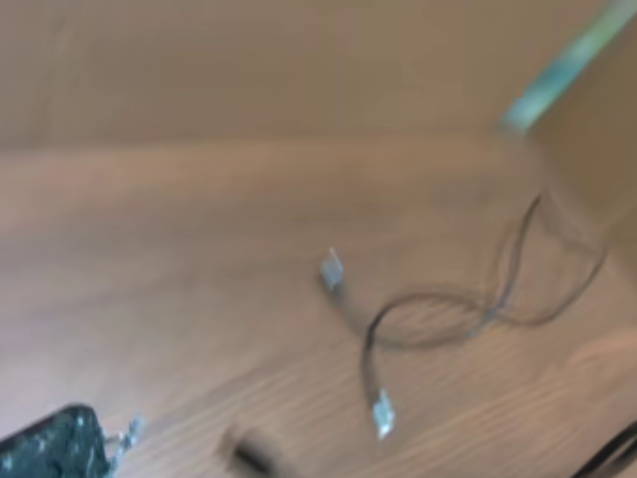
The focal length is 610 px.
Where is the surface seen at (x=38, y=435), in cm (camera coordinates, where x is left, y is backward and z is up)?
(3.7, -8.7, -2.6)

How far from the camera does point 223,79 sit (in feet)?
2.03

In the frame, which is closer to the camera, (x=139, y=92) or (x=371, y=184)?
(x=139, y=92)

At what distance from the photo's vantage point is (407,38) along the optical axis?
68.4 cm

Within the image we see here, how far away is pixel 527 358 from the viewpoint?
27.21 inches

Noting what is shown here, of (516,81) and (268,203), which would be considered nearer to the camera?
(268,203)

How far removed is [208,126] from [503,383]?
0.42 metres

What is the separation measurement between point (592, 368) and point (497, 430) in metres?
0.20

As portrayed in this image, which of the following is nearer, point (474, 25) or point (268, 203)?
point (268, 203)

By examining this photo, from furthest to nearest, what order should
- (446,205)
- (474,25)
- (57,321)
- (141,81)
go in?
1. (446,205)
2. (474,25)
3. (141,81)
4. (57,321)

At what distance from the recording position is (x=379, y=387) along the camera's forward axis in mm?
584

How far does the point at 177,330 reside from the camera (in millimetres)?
535

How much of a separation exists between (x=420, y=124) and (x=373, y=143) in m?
0.10

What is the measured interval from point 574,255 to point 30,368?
2.303ft

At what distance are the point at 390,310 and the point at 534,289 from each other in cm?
24.0

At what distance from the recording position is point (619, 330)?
0.80m

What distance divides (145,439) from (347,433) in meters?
0.17

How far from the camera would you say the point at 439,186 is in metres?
0.81

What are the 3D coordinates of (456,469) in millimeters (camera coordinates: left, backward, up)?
(-130, -565, -217)

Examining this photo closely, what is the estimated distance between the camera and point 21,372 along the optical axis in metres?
0.47

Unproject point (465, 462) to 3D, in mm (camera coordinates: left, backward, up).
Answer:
(-142, -576, -215)

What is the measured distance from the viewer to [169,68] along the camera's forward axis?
0.58 m

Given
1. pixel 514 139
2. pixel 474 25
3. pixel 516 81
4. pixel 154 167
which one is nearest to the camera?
pixel 154 167
